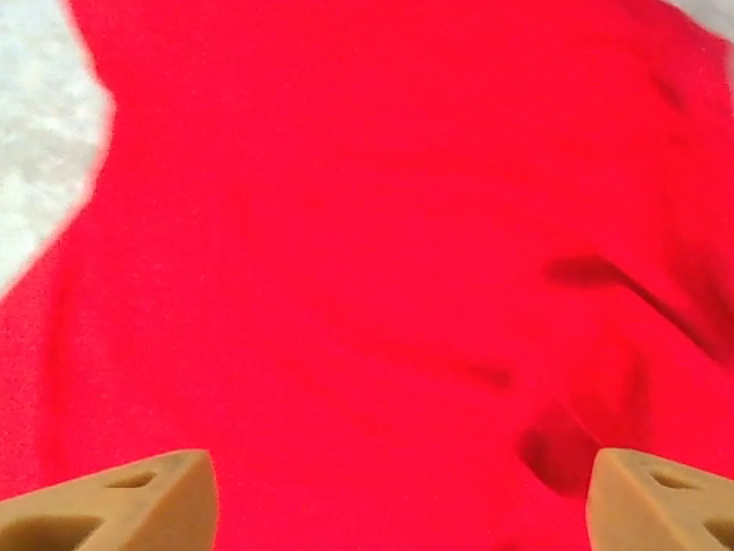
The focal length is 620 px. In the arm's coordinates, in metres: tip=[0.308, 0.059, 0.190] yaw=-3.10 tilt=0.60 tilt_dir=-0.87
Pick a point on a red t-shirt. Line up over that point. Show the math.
Red t-shirt: pixel (425, 234)
Going straight down, the gripper lands at: (570, 336)
Gap right in the picture ≈ -0.065 m
Gap up in the picture ≈ 0.042 m
Picture right, in the arm's axes = (cos(yaw), sin(yaw)) = (cos(-3.10), sin(-3.10)) = (-0.999, -0.042)
Picture up, in the arm's axes = (-sin(yaw), cos(yaw)) = (0.042, -0.999)
Move = gap right × picture right + gap up × picture up = -0.065 × (-0.999, -0.042) + 0.042 × (0.042, -0.999) = (0.067, -0.039) m
Goal = tip + move = (0.308, 0.059) + (0.067, -0.039) = (0.375, 0.020) m
Length of the move = √(0.067² + (-0.039)²) = 0.078 m
Lined up before moving (within 0.02 m)? 0.078 ≥ 0.02, so no
